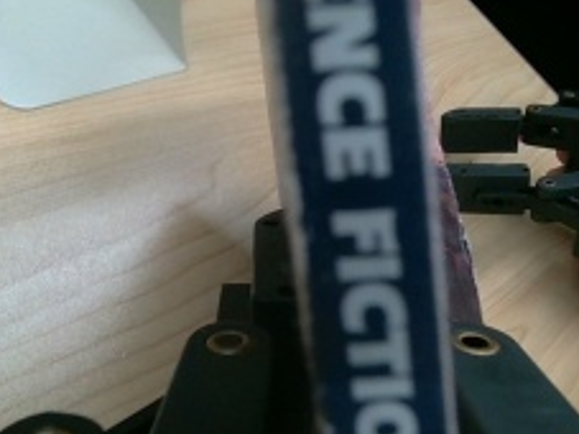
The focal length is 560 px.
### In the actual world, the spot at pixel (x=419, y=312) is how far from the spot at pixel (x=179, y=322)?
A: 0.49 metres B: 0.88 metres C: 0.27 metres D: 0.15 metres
D: 0.15 metres

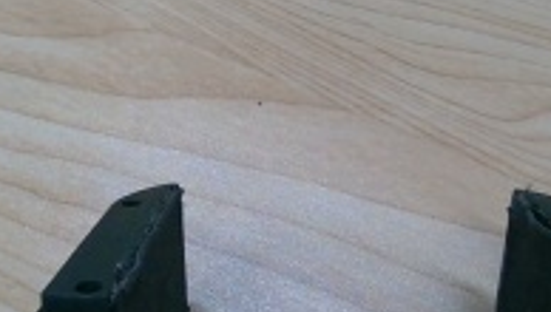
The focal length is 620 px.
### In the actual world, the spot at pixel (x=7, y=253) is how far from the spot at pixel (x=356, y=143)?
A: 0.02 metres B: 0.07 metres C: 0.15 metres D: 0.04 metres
B: 0.07 metres

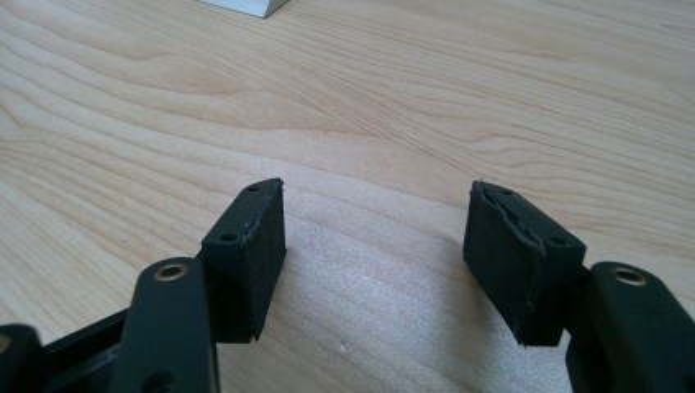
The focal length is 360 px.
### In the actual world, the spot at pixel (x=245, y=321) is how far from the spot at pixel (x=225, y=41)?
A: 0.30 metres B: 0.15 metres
B: 0.15 metres

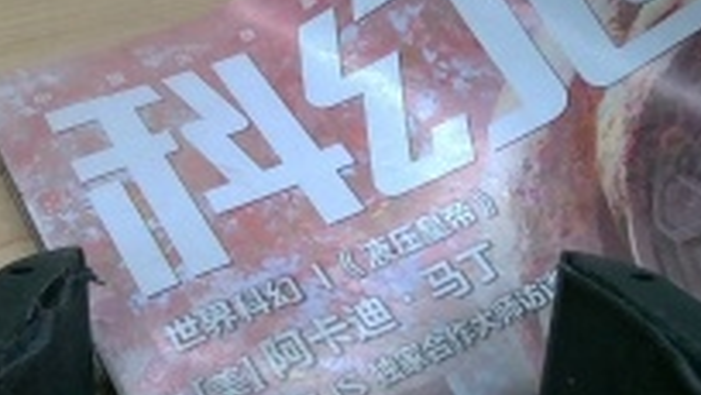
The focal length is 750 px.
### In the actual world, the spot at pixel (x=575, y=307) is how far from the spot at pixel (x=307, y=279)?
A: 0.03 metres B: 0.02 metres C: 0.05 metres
A: 0.03 metres

